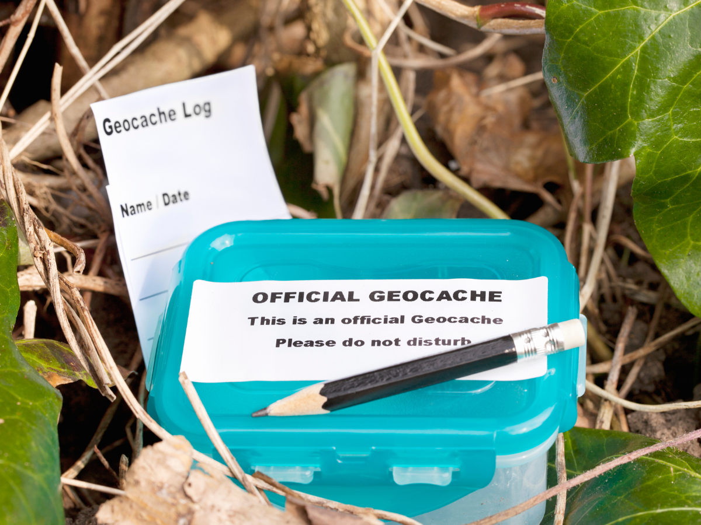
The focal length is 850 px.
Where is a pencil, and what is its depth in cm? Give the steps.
Position in the image: (427, 370)
Opposite edges: (251, 414), (582, 330)
Span in pixels = sqrt((582 - 251)^2 + (414 - 330)^2) = 341 px
Real span: about 8.5 cm
Distance from the camera = focal length * real span / span in pixels = 850 * 8.5 / 341 = 21.2 cm
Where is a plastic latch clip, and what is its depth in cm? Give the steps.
Position in the image: (423, 475)
Opposite edges: (392, 475), (458, 469)
Span in pixels = sqrt((458 - 392)^2 + (475 - 469)^2) = 66 px
Real span: about 1.7 cm
Distance from the camera = focal length * real span / span in pixels = 850 * 1.7 / 66 = 21.9 cm
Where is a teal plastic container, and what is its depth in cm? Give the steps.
Position in the image: (399, 426)
Opposite edges: (154, 349), (582, 377)
Span in pixels = sqrt((582 - 154)^2 + (377 - 349)^2) = 429 px
Real span: about 11.0 cm
Distance from the camera = focal length * real span / span in pixels = 850 * 11.0 / 429 = 21.8 cm
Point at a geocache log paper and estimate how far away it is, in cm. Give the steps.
Position in the image: (181, 175)
Opposite edges: (143, 357), (219, 74)
Span in pixels = sqrt((219 - 143)^2 + (357 - 74)^2) = 293 px
Real span: about 9.6 cm
Distance from the camera = focal length * real span / span in pixels = 850 * 9.6 / 293 = 27.8 cm
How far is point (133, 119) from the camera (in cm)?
26.7
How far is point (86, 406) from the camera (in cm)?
26.0
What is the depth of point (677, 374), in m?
0.27
